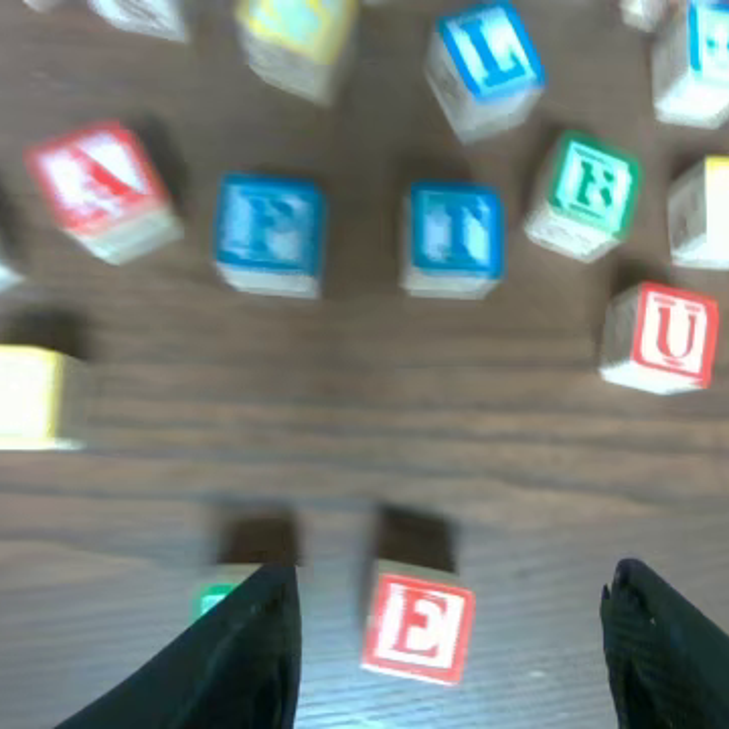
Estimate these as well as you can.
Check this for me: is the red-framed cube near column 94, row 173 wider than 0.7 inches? yep
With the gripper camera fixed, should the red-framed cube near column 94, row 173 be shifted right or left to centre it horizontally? right
